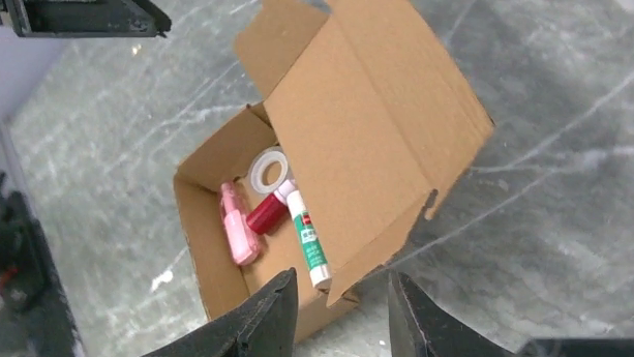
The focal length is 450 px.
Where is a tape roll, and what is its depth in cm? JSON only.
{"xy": [257, 180], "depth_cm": 40.6}
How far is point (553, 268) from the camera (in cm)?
27.5
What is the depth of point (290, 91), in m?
0.34
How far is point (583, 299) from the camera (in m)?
0.26
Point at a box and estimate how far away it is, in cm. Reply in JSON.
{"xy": [372, 113], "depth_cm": 27.8}
